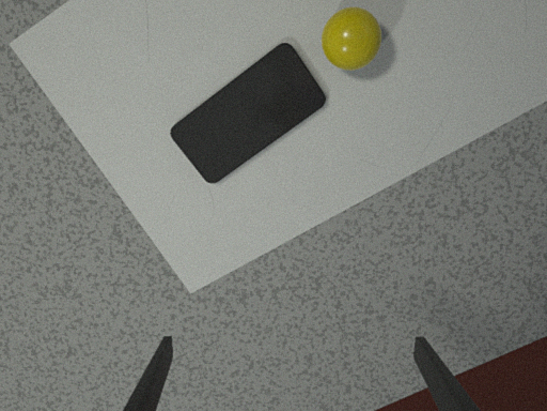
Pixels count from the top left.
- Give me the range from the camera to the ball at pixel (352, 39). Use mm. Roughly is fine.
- ~362 millimeters
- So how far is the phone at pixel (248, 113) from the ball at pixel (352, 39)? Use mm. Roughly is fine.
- ~118 millimeters
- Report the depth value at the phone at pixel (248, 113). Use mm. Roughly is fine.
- ~425 millimeters
